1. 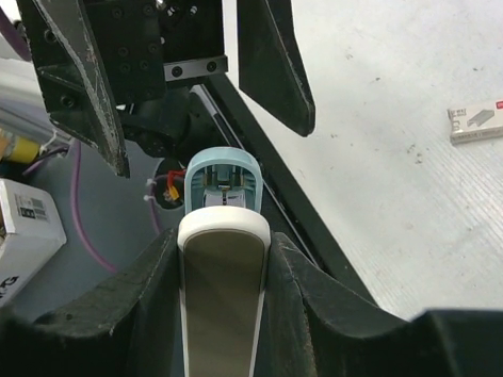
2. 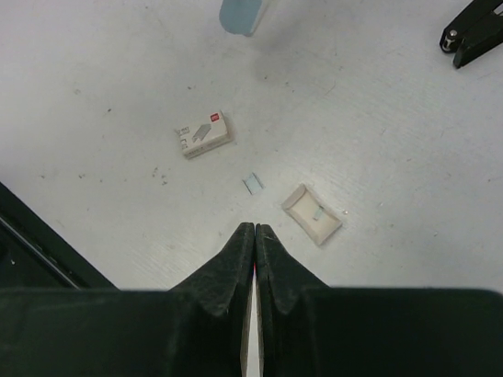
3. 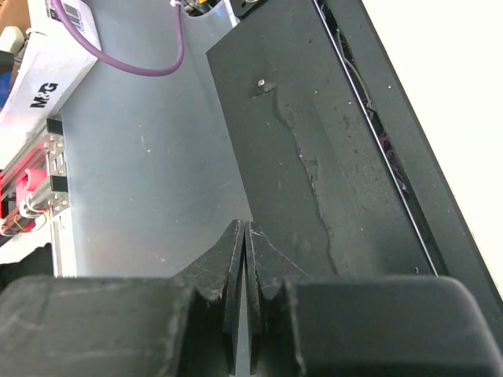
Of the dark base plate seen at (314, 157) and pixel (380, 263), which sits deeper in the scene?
the dark base plate seen at (314, 157)
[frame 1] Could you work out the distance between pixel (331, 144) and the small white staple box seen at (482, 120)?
0.153 m
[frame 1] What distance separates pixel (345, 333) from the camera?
0.055 m
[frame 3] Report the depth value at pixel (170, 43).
0.418 m
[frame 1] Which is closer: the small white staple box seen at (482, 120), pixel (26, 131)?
the small white staple box seen at (482, 120)
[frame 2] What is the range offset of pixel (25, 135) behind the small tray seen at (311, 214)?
0.091 m
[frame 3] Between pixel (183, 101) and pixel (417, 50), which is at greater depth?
pixel (183, 101)
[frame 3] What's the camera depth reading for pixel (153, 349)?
0.030 m
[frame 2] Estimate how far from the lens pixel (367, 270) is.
0.323 m
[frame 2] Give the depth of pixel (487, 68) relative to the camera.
0.333 m
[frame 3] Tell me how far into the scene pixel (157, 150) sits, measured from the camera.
0.412 m
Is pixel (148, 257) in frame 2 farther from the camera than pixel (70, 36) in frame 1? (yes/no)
yes
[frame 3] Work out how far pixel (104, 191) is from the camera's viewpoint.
0.482 m
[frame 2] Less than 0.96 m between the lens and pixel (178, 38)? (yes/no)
yes
